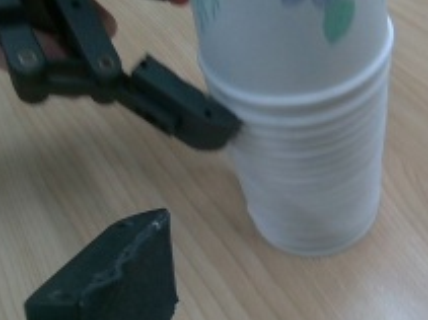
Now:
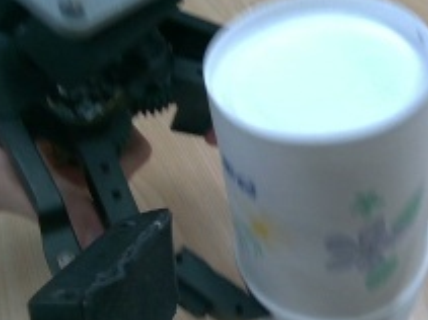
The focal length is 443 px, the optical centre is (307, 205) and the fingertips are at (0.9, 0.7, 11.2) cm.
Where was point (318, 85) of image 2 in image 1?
out of view
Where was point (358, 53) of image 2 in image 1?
out of view
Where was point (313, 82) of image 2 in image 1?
out of view
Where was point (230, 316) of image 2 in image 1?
[200, 126]
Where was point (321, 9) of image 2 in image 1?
out of view
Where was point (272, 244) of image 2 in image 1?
out of view
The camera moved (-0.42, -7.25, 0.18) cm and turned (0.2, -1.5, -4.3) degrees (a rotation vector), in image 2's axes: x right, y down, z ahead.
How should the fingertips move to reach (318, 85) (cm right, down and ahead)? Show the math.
Same point in image 1: out of view, so can't triangulate
Estimated depth: about 10.9 cm
Right of the camera = (x - centre x) * depth / focal length = (318 - 307) * 10.9 / 443 = 0.3 cm
Down from the camera = (y - centre y) * depth / focal length = (85 - 205) * 10.9 / 443 = -3.0 cm
From the fingertips = (right, down, depth) - fingertips = (0.3, -3.0, 10.9) - (0.9, 0.7, 11.2) = (-0.6, -3.7, -0.3) cm
Is that point where the fingertips would close? no
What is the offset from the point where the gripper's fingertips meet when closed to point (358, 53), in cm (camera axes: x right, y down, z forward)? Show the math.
Same point in image 1: out of view, so can't triangulate
Estimated depth: about 11.5 cm
Right of the camera = (x - centre x) * depth / focal length = (358 - 307) * 11.5 / 443 = 1.3 cm
Down from the camera = (y - centre y) * depth / focal length = (53 - 205) * 11.5 / 443 = -3.9 cm
From the fingertips = (right, down, depth) - fingertips = (1.3, -3.9, 11.5) - (0.9, 0.7, 11.2) = (0.4, -4.6, 0.3) cm
Is that point where the fingertips would close? no
